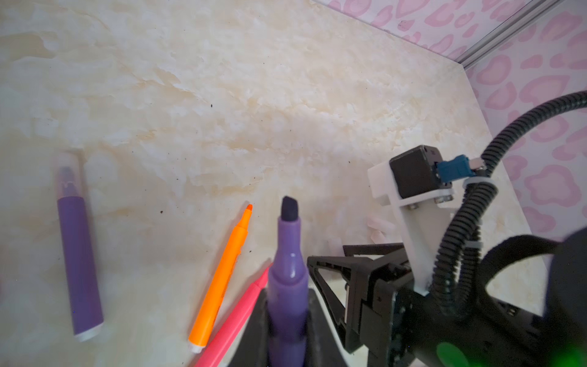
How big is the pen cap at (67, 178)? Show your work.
Actual size ≈ 4.0 cm
Endpoints: (63, 151), (70, 196)
Size in the image = √((70 - 63)² + (196 - 151)²) = 46 px
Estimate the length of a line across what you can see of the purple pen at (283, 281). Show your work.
Actual size ≈ 1.4 cm
Endpoints: (268, 281), (308, 282)
Size in the image = √((308 - 268)² + (282 - 281)²) = 40 px
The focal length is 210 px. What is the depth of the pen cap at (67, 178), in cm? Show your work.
Depth = focal length · actual size / size in the image = 210 · 4.0 / 46 = 18.3 cm
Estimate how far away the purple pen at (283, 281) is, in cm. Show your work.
Depth = focal length · actual size / size in the image = 210 · 1.4 / 40 = 7.3 cm
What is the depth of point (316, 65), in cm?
33.8
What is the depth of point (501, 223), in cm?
42.0
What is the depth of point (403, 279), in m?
0.137
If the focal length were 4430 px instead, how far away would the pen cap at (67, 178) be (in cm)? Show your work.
Depth = focal length · actual size / size in the image = 4430 · 4.0 / 46 = 385.2 cm
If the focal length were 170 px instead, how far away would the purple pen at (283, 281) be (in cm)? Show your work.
Depth = focal length · actual size / size in the image = 170 · 1.4 / 40 = 5.9 cm
